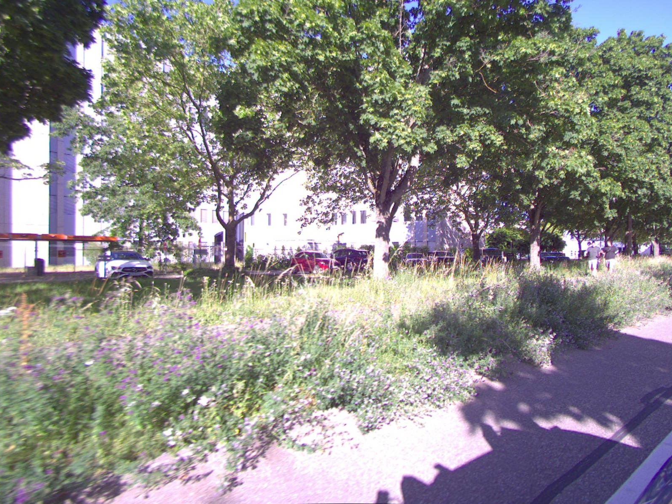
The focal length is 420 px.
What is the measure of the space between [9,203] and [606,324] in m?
49.3

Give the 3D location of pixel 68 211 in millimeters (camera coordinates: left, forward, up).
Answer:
(28730, 46003, 4233)

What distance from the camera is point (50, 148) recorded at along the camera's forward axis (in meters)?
44.7

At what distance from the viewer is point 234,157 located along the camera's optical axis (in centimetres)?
2570

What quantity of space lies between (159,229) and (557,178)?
89.5ft

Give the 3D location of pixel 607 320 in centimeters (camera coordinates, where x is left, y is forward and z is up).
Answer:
(-484, 726, -117)

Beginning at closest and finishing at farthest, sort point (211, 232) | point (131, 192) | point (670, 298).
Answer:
point (670, 298) → point (131, 192) → point (211, 232)

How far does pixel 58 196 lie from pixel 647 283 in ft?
169

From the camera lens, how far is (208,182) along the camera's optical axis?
882 inches

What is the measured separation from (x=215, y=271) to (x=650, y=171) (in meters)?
20.0

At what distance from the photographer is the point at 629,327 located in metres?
7.80

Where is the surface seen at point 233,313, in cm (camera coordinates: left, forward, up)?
(193, 800, -113)

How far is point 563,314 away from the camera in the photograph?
637cm

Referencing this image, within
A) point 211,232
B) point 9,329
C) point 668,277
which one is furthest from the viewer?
point 211,232

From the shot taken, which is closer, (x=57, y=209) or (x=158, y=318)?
(x=158, y=318)

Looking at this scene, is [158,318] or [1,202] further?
[1,202]

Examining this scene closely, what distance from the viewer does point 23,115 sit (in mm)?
6409

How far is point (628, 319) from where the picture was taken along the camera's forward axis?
7952mm

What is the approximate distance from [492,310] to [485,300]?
0.60 ft

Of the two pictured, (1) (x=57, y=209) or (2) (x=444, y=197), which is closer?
(2) (x=444, y=197)

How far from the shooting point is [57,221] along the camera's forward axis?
4517 cm

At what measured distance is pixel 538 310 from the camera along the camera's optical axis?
21.3 feet

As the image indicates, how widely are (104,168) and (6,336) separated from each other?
2897 cm
